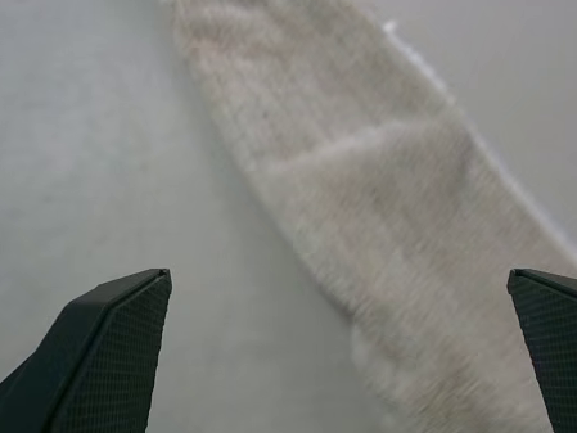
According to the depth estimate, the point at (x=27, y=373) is 63 mm from the camera.
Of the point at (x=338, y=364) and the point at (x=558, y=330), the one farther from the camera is the point at (x=338, y=364).
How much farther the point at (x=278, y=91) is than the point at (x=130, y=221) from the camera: 30 mm.
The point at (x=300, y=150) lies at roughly 205 mm from the camera.
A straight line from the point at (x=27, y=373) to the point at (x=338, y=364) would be 114 mm long.
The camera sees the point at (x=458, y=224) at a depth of 185 mm.
